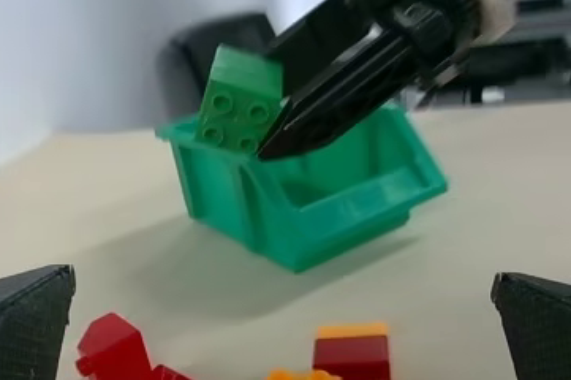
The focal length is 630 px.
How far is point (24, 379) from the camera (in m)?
0.079
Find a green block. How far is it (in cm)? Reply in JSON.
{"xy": [239, 108], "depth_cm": 24.9}
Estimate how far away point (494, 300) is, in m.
0.103
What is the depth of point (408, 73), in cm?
24.3
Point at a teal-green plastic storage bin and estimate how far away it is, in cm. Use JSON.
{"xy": [299, 211], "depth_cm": 37.5}
